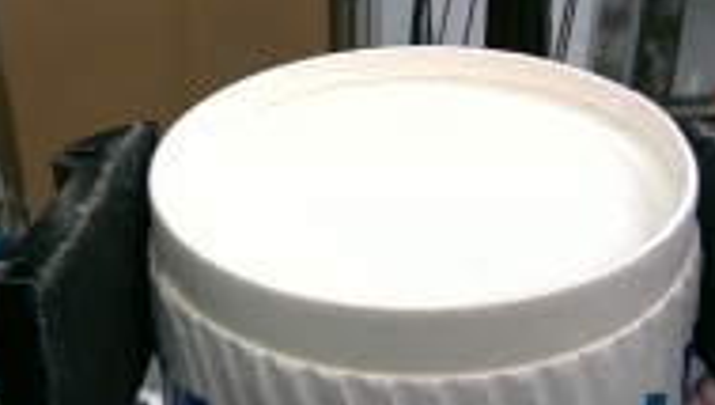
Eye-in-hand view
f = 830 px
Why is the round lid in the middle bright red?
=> The round lid isn't red; it's white.
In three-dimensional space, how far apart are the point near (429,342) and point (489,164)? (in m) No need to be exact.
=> 0.03
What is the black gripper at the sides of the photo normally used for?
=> Grasping and holding objects
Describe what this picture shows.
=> A round white container with a ridged side is between two black gripper fingers, with a brown surface and some blurry clutter in the background.
